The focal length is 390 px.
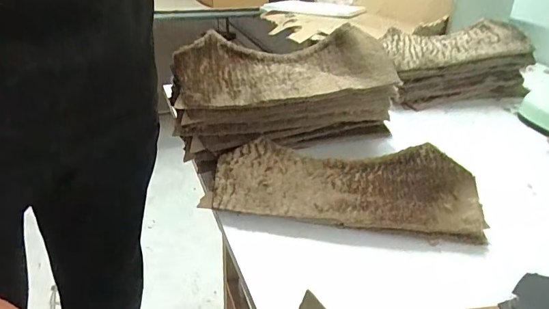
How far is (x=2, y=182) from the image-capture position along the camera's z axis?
45.5cm

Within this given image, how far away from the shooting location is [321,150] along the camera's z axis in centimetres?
66.3

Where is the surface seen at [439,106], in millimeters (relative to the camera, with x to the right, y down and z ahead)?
(357, -104, 854)

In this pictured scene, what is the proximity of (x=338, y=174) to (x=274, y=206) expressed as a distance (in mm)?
106

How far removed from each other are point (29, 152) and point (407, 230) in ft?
1.46

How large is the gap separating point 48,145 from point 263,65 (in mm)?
331

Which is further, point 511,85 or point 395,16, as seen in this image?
point 395,16

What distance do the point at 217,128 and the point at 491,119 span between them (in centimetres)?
55.1

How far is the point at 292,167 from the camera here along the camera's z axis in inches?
21.48

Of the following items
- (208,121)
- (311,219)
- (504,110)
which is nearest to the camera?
(311,219)

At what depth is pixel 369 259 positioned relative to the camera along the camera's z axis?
0.49 meters

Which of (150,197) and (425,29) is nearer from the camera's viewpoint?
(425,29)

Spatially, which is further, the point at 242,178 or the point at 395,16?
the point at 395,16

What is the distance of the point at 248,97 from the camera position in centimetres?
56.8

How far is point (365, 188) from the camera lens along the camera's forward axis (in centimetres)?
51.9

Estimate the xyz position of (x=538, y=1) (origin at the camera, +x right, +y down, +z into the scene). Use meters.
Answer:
(0.748, -0.432, 1.119)

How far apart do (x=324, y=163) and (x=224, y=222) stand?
0.16 m

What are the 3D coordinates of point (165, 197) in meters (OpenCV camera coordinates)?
(-0.501, 0.196, 1.816)

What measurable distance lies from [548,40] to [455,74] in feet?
1.80

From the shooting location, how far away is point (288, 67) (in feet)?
2.05

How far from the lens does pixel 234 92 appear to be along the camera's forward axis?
0.57 m

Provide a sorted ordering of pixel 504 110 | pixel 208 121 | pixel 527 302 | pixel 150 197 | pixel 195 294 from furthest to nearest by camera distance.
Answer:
pixel 150 197, pixel 195 294, pixel 504 110, pixel 208 121, pixel 527 302

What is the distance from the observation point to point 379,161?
548 mm
